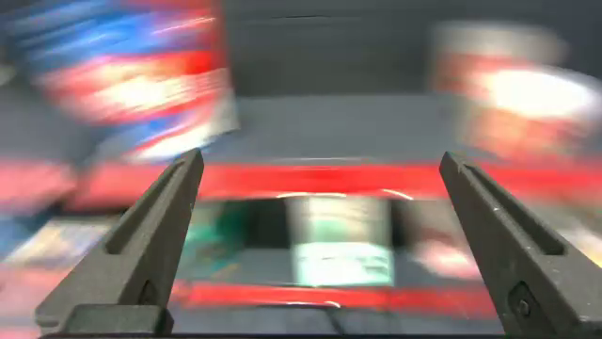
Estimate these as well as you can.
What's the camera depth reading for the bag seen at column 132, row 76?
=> ~319 millimeters
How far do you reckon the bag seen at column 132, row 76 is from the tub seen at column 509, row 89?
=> ~402 millimeters
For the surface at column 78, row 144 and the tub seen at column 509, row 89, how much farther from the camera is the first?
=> ~78 millimeters
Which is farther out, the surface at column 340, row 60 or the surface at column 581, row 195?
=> The surface at column 340, row 60
